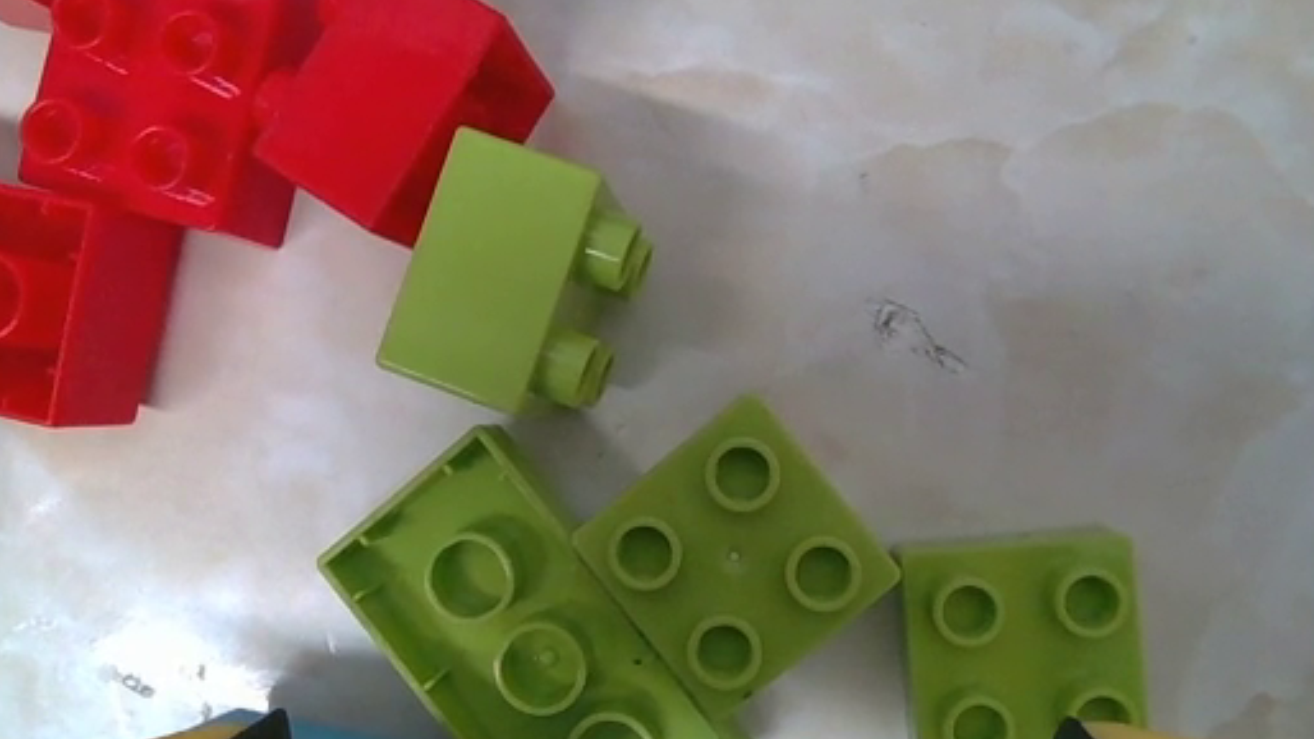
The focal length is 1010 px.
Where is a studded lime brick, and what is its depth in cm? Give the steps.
Pixel: (530, 241)
Edge pixels: (480, 400), (565, 161)
Size in pixels = sqrt((565 - 480)^2 + (400 - 161)^2) = 254 px
True size: about 3.1 cm
Depth = focal length * true size / size in pixels = 1010 * 3.1 / 254 = 12.3 cm
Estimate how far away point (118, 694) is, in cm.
16.0
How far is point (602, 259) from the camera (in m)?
0.12
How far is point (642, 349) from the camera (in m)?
0.15
